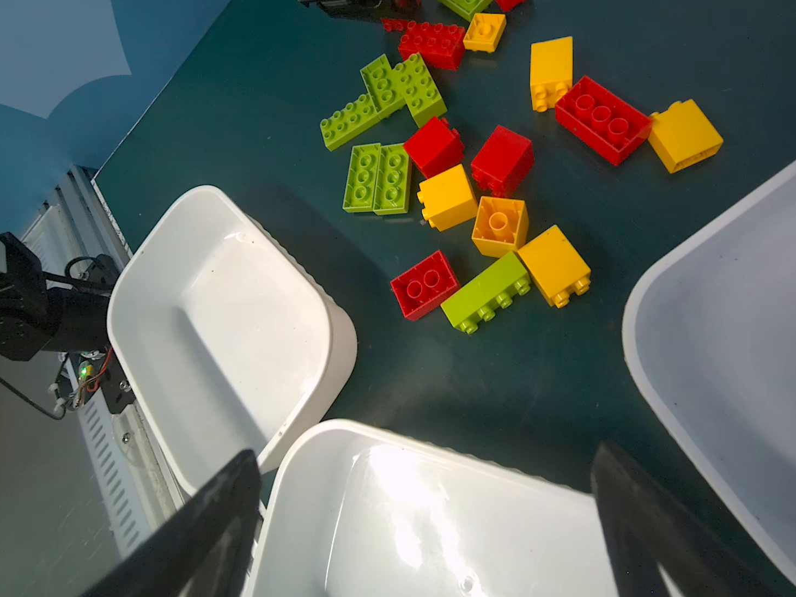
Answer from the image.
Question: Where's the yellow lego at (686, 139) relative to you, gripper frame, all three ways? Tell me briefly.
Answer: Approximately 189 mm right, 41 mm up and 198 mm forward.

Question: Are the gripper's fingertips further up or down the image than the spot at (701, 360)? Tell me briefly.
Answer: In the image, the gripper's fingertips appear further down.

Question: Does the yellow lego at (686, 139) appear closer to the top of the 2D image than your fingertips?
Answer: Yes.

